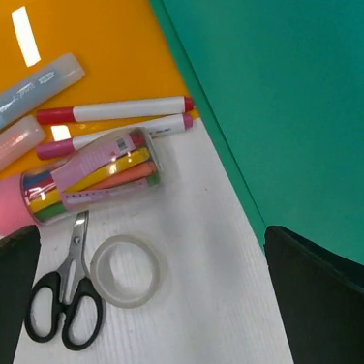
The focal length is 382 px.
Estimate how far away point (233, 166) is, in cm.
28.4
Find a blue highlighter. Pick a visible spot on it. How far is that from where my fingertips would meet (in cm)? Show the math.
Where the fingertips would meet: pixel (150, 235), depth ≈ 14.9 cm
Blue highlighter: pixel (15, 101), depth ≈ 29.0 cm
Forward = object depth - fingertip depth = 29.0 - 14.9 = 14.1 cm
Right of the fingertips ≈ -10.5 cm
Down from the fingertips ≈ -8.1 cm
Total distance = √(forward² + right² + down²) = √(14.1² + (-10.5)² + (-8.1)²) = 19.4 cm
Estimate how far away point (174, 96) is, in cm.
29.5
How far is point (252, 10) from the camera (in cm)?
29.0
